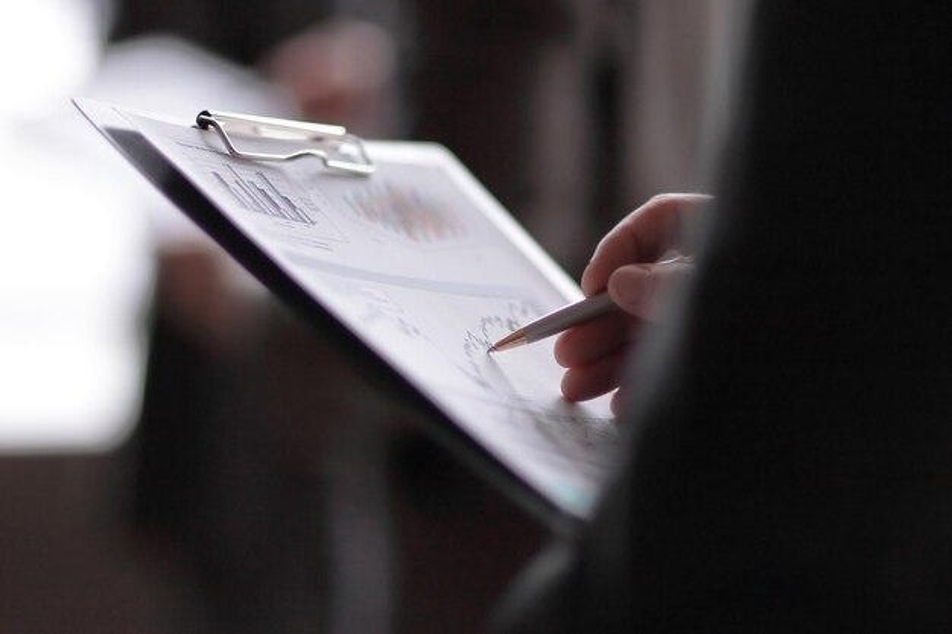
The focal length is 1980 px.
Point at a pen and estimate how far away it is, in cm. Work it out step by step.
Pixel: (568, 317)
Opposite edges: (487, 351), (692, 257)
Size in the image = √((692 − 487)² + (351 − 257)²) = 226 px
Real size ≈ 9.7 cm
Distance from the camera = focal length × real size ÷ size in the image = 1980 × 9.7 ÷ 226 = 85.0 cm
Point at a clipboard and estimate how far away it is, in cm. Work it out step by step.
Pixel: (394, 282)
Opposite edges: (75, 99), (613, 464)
Size in the image = √((613 − 75)² + (464 − 99)²) = 650 px
Real size ≈ 26.4 cm
Distance from the camera = focal length × real size ÷ size in the image = 1980 × 26.4 ÷ 650 = 80.4 cm
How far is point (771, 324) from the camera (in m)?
0.613
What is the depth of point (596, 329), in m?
0.858
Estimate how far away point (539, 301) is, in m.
0.948
